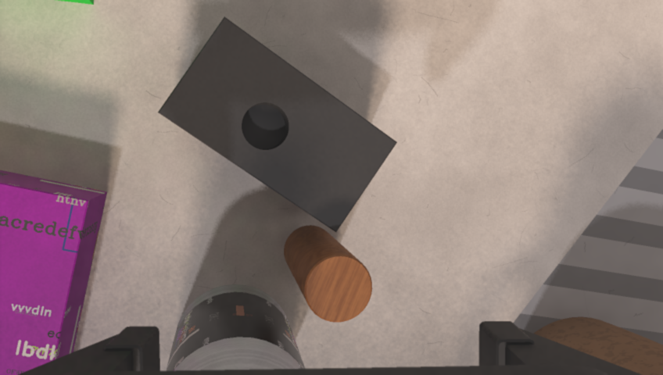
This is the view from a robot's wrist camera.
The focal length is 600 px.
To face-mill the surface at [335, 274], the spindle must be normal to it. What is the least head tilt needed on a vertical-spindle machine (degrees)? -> 0 degrees
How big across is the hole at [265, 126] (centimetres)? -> 1.8 cm
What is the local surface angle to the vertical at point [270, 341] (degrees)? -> 1 degree
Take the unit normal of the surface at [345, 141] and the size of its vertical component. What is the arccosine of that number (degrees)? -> 0 degrees
